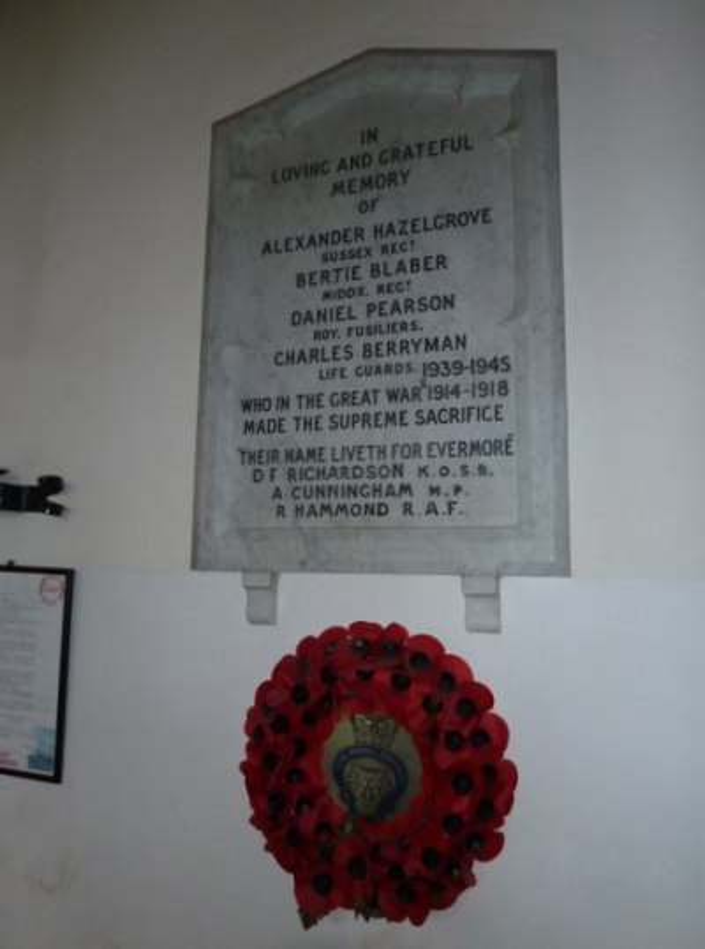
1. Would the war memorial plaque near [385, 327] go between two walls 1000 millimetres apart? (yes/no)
Yes.
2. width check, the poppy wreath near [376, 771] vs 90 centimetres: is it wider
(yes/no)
No.
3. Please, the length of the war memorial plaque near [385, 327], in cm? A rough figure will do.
82 centimetres.
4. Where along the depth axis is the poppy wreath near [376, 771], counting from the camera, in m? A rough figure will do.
1.28 metres.
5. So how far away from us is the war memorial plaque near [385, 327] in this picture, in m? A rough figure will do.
1.39 metres.
